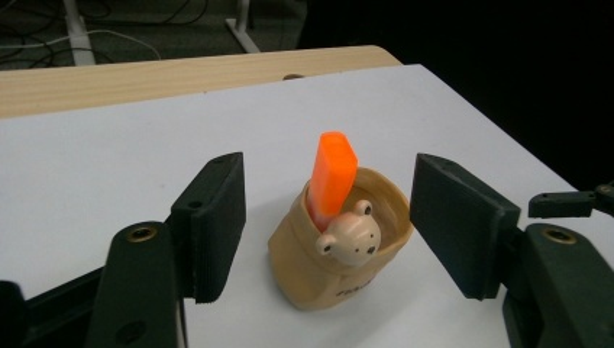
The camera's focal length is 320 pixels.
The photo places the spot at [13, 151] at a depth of 9.5in.
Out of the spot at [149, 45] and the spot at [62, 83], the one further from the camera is the spot at [149, 45].
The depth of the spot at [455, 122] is 17.9in.
